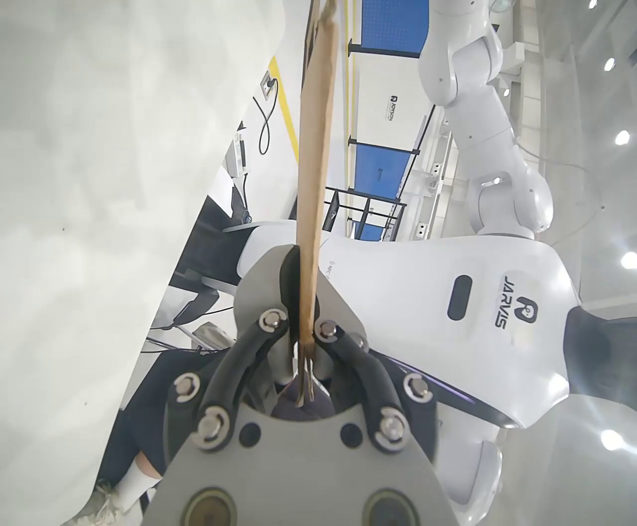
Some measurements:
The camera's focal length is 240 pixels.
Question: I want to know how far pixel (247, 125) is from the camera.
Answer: It's 139.3 centimeters away.

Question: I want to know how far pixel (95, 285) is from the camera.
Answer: It's 27.5 centimeters away.

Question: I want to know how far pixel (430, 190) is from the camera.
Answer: It's 468.3 centimeters away.

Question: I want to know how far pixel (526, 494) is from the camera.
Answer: It's 283.6 centimeters away.

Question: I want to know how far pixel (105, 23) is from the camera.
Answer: It's 20.0 centimeters away.

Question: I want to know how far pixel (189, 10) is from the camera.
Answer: It's 27.9 centimeters away.

